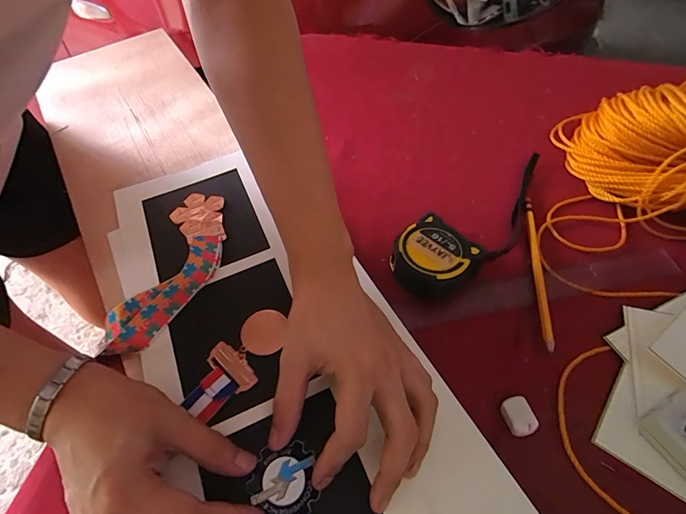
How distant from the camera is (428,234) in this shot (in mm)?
338

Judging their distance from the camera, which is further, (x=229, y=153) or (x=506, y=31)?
(x=506, y=31)

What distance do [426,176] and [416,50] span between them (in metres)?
0.239

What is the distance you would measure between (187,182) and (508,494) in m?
0.399

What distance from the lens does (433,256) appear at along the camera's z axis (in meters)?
0.323

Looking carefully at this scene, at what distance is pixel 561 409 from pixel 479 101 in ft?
1.250

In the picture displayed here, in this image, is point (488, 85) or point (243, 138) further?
point (488, 85)

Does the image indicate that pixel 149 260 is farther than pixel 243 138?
Yes

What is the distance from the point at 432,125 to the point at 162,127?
327 mm

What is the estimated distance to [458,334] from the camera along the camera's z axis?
325 mm

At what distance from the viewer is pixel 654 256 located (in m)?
0.358

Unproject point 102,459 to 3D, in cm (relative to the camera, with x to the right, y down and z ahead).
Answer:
(-13.3, 11.2, 21.4)

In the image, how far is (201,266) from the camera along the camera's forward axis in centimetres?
33.3

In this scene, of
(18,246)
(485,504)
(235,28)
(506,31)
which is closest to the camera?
(485,504)

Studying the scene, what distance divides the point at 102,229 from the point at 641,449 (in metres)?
0.489

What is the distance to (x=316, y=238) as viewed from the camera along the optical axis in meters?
0.281

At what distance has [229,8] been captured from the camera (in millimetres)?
276

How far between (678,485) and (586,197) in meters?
0.256

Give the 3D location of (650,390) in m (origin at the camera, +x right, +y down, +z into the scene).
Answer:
(0.226, 0.098, 0.286)

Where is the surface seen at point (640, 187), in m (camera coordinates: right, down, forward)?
(0.276, -0.064, 0.361)

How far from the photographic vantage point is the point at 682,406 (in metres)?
0.265

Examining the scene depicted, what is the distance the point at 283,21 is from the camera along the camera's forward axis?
0.946 feet

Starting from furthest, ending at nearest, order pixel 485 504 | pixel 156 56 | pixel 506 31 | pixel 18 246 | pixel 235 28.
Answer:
pixel 506 31 → pixel 156 56 → pixel 18 246 → pixel 235 28 → pixel 485 504
